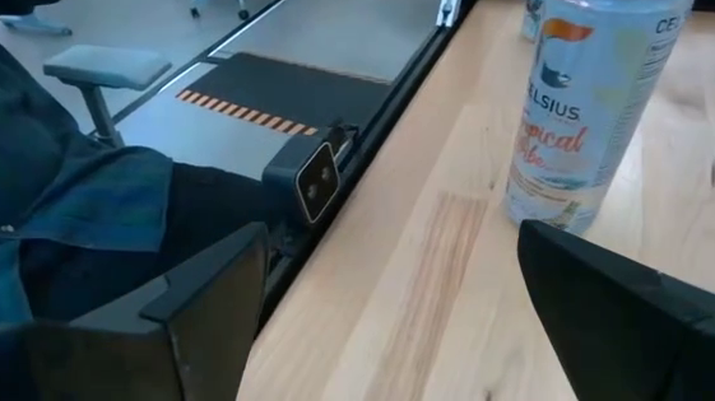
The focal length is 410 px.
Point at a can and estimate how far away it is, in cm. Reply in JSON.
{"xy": [592, 83], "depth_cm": 18.7}
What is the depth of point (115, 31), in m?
2.687
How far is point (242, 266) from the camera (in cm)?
8.4
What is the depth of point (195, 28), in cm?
257.2
